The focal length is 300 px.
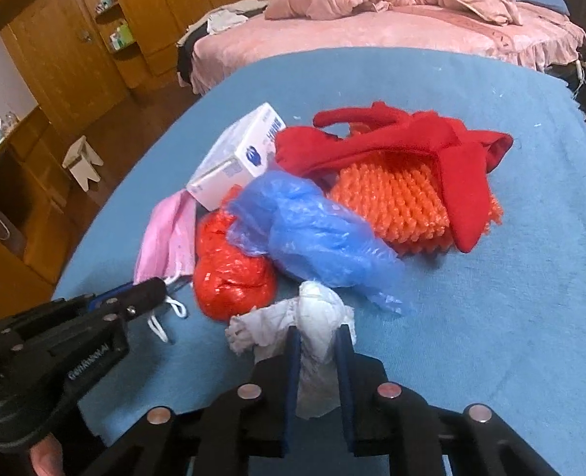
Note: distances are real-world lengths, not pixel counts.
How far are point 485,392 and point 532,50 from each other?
1.230 metres

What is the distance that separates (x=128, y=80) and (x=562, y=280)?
355.2cm

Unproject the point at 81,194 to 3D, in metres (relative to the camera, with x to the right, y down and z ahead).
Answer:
(-1.404, -0.307, 1.593)

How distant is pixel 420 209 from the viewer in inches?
5.51

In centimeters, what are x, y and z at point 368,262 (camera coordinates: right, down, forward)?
(3.3, 1.1, 12.7)

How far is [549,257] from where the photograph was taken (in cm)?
14.6

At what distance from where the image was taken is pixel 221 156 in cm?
21.8

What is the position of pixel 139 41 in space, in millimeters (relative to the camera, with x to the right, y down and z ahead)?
(-1501, -1895, 2108)

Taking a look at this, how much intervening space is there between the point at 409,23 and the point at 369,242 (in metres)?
0.933

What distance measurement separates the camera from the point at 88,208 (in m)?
1.444

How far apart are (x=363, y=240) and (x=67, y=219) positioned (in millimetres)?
1725

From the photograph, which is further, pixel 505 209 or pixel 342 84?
pixel 342 84

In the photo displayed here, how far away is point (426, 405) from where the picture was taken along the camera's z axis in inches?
2.49

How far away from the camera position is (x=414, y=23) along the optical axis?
69.1 centimetres

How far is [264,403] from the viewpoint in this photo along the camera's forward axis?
73mm

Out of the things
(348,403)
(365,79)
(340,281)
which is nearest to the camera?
(348,403)

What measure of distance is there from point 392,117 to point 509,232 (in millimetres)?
113

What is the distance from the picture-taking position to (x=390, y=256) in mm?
131

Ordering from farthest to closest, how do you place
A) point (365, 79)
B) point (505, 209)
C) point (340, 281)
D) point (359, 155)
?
point (365, 79) > point (505, 209) > point (359, 155) > point (340, 281)

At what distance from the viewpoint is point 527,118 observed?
0.780 ft

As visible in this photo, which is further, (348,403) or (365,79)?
(365,79)

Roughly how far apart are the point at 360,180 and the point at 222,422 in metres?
0.131

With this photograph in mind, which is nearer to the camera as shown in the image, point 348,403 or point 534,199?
point 348,403
